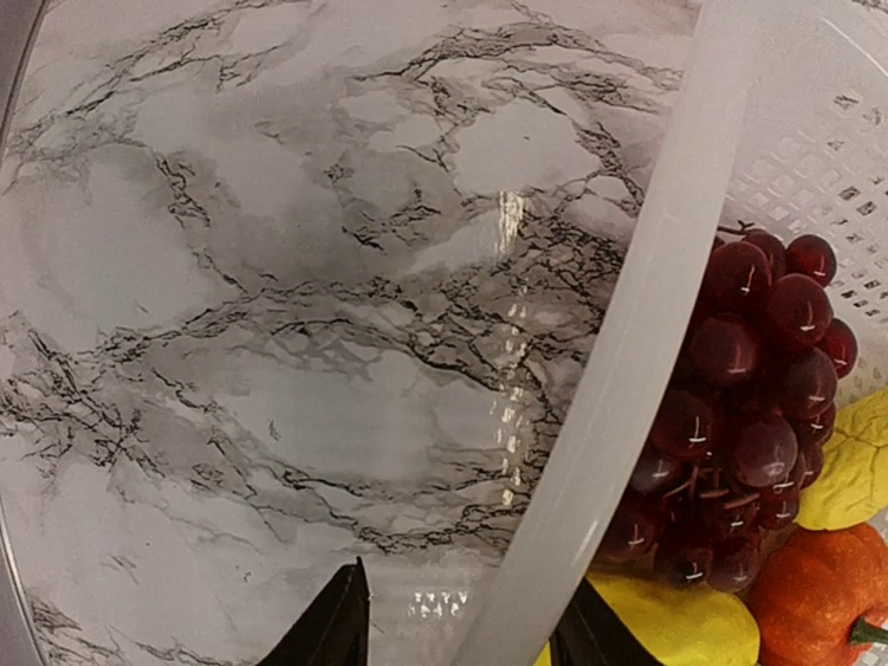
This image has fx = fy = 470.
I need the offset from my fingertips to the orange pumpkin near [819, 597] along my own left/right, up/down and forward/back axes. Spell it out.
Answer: Right by fourteen centimetres, down by five centimetres and forward by one centimetre
